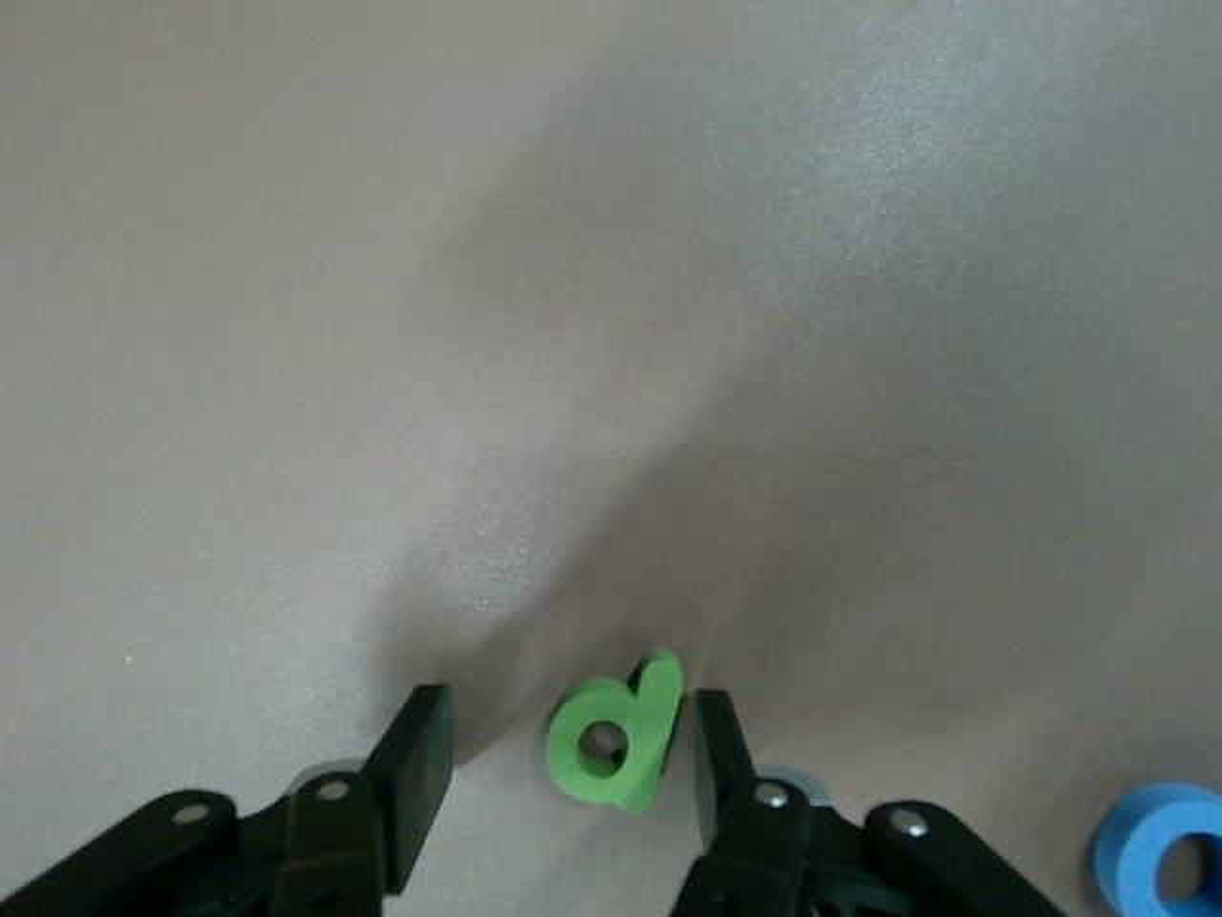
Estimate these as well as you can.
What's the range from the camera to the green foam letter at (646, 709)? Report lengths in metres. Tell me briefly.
Somewhere near 0.151 m.

